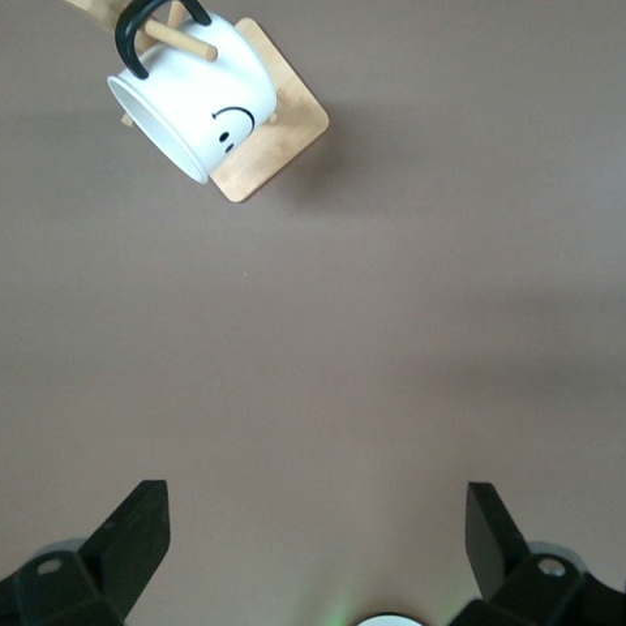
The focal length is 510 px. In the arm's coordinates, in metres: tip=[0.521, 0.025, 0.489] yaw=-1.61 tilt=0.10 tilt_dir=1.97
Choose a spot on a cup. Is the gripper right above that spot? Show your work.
Cup: at (196, 104)
Spot straight below the gripper: (378, 315)
Error right in the picture ≈ -0.107 m
Error up in the picture ≈ 0.183 m
Picture right, in the arm's axes = (cos(yaw), sin(yaw)) = (cos(-1.61), sin(-1.61)) = (-0.039, -0.999)
Picture up, in the arm's axes = (-sin(yaw), cos(yaw)) = (0.999, -0.039)
Move = error right · picture right + error up · picture up = -0.107 · (-0.039, -0.999) + 0.183 · (0.999, -0.039) = (0.187, 0.100) m
New position = tip + move = (0.521, 0.025) + (0.187, 0.100) = (0.708, 0.125) m
Distance to move = √(0.187² + 0.100²) = 0.212 m
Lined up (within 0.02 m)? 0.212 ≥ 0.02, so no
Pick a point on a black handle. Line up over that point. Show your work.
Black handle: at (127, 46)
Spot straight below the gripper: (378, 315)
Error right in the picture ≈ -0.143 m
Error up in the picture ≈ 0.216 m
Picture right, in the arm's axes = (cos(yaw), sin(yaw)) = (cos(-1.61), sin(-1.61)) = (-0.039, -0.999)
Picture up, in the arm's axes = (-sin(yaw), cos(yaw)) = (0.999, -0.039)
Move = error right · picture right + error up · picture up = -0.143 · (-0.039, -0.999) + 0.216 · (0.999, -0.039) = (0.221, 0.134) m
New position = tip + move = (0.521, 0.025) + (0.221, 0.134) = (0.742, 0.159) m
Distance to move = √(0.221² + 0.134²) = 0.258 m
Lined up already (within 0.02 m)? 0.258 ≥ 0.02, so no
